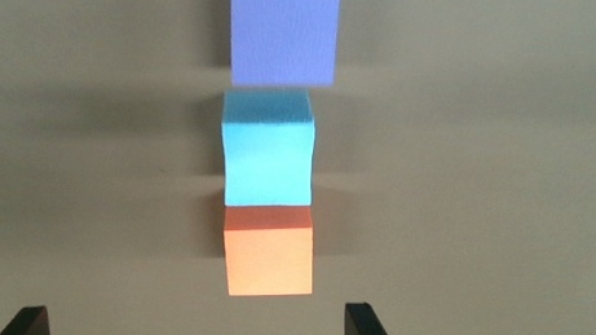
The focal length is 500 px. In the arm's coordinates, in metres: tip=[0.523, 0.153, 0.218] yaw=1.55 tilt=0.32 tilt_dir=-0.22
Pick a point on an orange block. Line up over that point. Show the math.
Orange block: at (269, 238)
Going straight down, the gripper lands at: (231, 85)
Offset right in the picture ≈ 0.028 m
Offset up in the picture ≈ -0.096 m
Picture right, in the arm's axes = (cos(yaw), sin(yaw)) = (cos(1.55), sin(1.55)) = (0.021, 1.000)
Picture up, in the arm's axes = (-sin(yaw), cos(yaw)) = (-1.000, 0.021)
Move = offset right × picture right + offset up × picture up = 0.028 × (0.021, 1.000) + (-0.096) × (-1.000, 0.021) = (0.097, 0.026) m
New position = tip + move = (0.523, 0.153) + (0.097, 0.026) = (0.620, 0.179) m
Length of the move = √(0.097² + 0.026²) = 0.100 m
Already lined up (within 0.02 m)? 0.100 ≥ 0.02, so no
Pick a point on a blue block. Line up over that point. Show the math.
Blue block: at (269, 131)
Going straight down, the gripper lands at: (231, 85)
Offset right in the picture ≈ 0.026 m
Offset up in the picture ≈ -0.010 m
Picture right, in the arm's axes = (cos(yaw), sin(yaw)) = (cos(1.55), sin(1.55)) = (0.021, 1.000)
Picture up, in the arm's axes = (-sin(yaw), cos(yaw)) = (-1.000, 0.021)
Move = offset right × picture right + offset up × picture up = 0.026 × (0.021, 1.000) + (-0.010) × (-1.000, 0.021) = (0.011, 0.026) m
New position = tip + move = (0.523, 0.153) + (0.011, 0.026) = (0.534, 0.179) m
Length of the move = √(0.011² + 0.026²) = 0.028 m
Already lined up (within 0.02 m)? 0.028 ≥ 0.02, so no
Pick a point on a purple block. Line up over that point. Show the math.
Purple block: at (283, 12)
Going straight down, the gripper lands at: (231, 85)
Offset right in the picture ≈ 0.032 m
Offset up in the picture ≈ 0.065 m
Picture right, in the arm's axes = (cos(yaw), sin(yaw)) = (cos(1.55), sin(1.55)) = (0.021, 1.000)
Picture up, in the arm's axes = (-sin(yaw), cos(yaw)) = (-1.000, 0.021)
Move = offset right × picture right + offset up × picture up = 0.032 × (0.021, 1.000) + 0.065 × (-1.000, 0.021) = (-0.064, 0.033) m
New position = tip + move = (0.523, 0.153) + (-0.064, 0.033) = (0.459, 0.186) m
Length of the move = √((-0.064)² + 0.033²) = 0.072 m
Already lined up (within 0.02 m)? 0.072 ≥ 0.02, so no
